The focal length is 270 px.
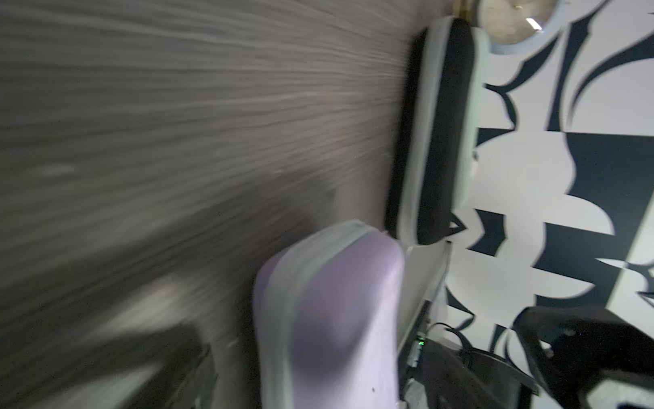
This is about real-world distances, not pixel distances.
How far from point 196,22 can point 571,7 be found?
0.652m

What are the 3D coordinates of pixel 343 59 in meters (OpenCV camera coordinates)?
(0.008, -0.065, 0.132)

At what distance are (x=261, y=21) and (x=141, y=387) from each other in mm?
113

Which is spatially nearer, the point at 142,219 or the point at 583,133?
the point at 142,219

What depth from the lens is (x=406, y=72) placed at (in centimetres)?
21.3

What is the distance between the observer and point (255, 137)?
95mm

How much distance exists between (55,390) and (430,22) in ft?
0.988

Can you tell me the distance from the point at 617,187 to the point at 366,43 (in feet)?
1.980

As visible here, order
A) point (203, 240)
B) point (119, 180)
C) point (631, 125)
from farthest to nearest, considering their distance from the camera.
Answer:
point (631, 125) → point (203, 240) → point (119, 180)

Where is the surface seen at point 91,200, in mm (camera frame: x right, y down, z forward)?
(-54, -1, 59)

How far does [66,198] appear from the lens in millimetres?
55

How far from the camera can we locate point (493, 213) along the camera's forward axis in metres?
0.616

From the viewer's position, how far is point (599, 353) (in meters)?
0.170

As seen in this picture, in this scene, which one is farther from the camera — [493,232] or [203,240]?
[493,232]

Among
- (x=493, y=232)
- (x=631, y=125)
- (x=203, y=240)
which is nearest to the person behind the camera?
(x=203, y=240)

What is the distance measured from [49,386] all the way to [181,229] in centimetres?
4.3

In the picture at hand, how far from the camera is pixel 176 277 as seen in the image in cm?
8.0

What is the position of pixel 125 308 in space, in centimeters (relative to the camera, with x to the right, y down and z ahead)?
(-5.4, 2.6, 7.0)

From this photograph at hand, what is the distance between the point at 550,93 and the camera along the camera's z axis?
51.6 cm

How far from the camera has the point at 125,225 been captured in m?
0.066

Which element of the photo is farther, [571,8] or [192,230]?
[571,8]

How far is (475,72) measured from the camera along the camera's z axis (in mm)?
251

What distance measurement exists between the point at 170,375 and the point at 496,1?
0.416m
